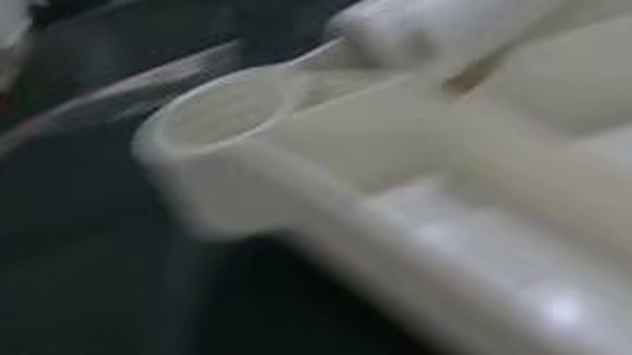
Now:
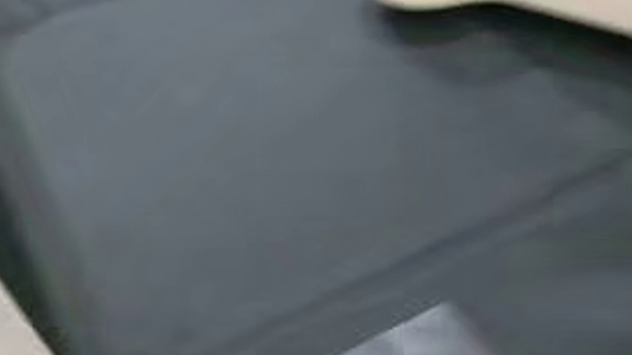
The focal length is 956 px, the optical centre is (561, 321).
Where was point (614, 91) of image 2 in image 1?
out of view
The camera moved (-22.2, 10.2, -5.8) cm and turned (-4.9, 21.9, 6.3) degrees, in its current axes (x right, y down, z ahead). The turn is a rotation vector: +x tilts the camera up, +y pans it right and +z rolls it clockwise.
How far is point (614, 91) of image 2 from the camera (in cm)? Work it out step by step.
Match in image 1: out of view, so can't triangulate
Depth ~ 29.3 cm
